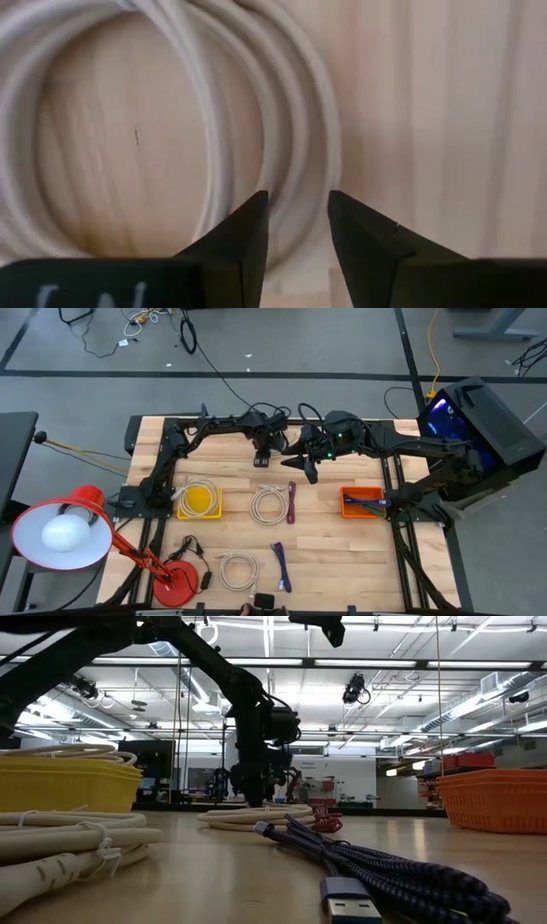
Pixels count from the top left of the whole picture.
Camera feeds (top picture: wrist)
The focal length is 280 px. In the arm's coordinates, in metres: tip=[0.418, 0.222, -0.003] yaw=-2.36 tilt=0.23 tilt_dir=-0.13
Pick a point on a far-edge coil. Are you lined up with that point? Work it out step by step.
Far-edge coil: pixel (184, 120)
Where the gripper would land: (301, 204)
Error right in the picture ≈ -0.045 m
Error up in the picture ≈ 0.033 m
Picture right, in the arm's axes = (cos(yaw), sin(yaw)) = (cos(-2.36), sin(-2.36)) = (-0.710, -0.704)
Picture up, in the arm's axes = (-sin(yaw), cos(yaw)) = (0.704, -0.710)
Move = error right × picture right + error up × picture up = -0.045 × (-0.710, -0.704) + 0.033 × (0.704, -0.710) = (0.055, 0.008) m
New position = tip + move = (0.418, 0.222) + (0.055, 0.008) = (0.473, 0.230) m
Length of the move = √(0.055² + 0.008²) = 0.056 m
Lined up (within 0.02 m)? 0.056 ≥ 0.02, so no
